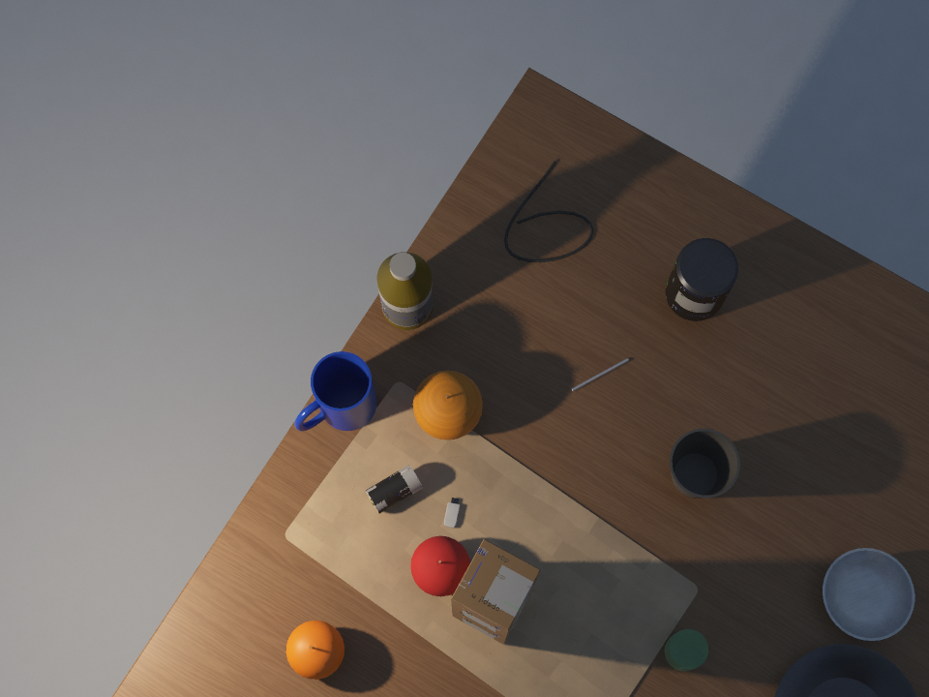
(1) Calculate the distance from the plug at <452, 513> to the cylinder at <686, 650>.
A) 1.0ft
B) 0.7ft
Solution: A
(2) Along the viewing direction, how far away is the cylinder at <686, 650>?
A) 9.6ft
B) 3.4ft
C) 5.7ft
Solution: C
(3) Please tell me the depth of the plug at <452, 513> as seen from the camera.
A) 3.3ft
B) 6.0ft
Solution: B
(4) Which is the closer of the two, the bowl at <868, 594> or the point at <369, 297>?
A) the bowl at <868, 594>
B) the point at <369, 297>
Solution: A
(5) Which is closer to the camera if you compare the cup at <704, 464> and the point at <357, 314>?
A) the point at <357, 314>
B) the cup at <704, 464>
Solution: B
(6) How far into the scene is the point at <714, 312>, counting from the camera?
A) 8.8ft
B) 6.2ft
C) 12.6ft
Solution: B
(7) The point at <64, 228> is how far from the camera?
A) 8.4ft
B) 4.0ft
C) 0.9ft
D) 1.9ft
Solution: A
